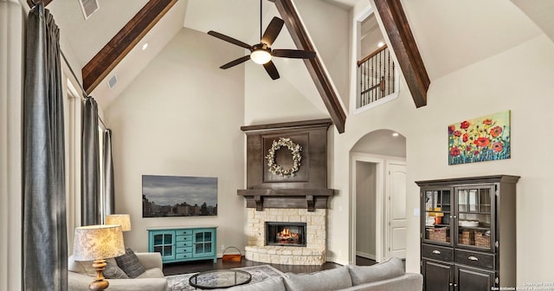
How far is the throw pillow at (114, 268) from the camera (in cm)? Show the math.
Opposite edges: (104, 276), (128, 276)
True span: about 25.3 cm
Span in pixels = 128 - 104 = 24 px
Focal length: about 340 px
Distance = focal length * true span / span in pixels = 340 * 25.3 / 24 = 358.4 cm
